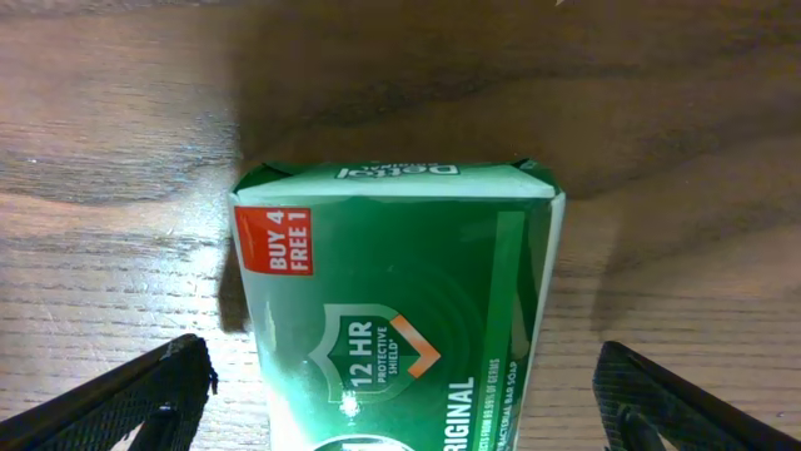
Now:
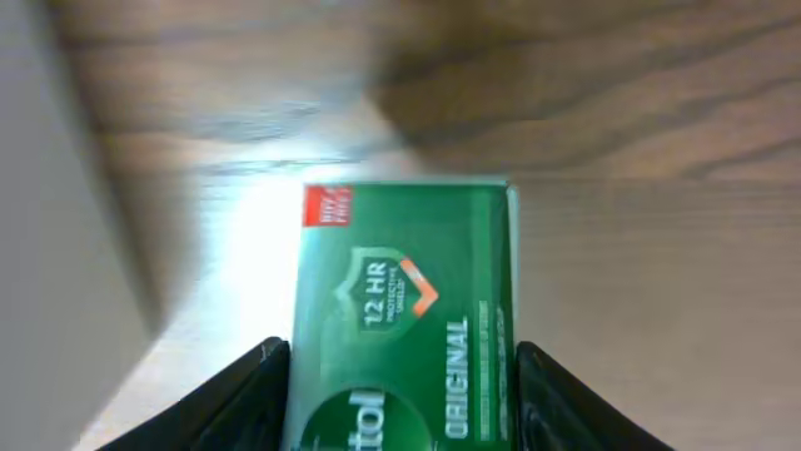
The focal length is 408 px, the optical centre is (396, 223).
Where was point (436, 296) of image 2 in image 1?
moved
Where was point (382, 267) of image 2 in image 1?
moved
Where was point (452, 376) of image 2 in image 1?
moved
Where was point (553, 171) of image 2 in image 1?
[596, 277]
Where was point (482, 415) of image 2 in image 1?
moved
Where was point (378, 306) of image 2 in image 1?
moved
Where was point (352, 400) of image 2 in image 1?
moved
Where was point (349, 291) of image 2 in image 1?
moved
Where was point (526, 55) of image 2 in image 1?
[572, 98]
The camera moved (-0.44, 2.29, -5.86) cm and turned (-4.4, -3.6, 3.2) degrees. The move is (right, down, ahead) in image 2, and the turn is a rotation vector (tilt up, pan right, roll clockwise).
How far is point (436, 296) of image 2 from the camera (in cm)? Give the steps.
In image 1: it moved, so can't triangulate
Estimated depth ≈ 7.7 cm
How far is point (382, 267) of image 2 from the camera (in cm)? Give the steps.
In image 1: it moved, so can't triangulate
Estimated depth ≈ 7.9 cm
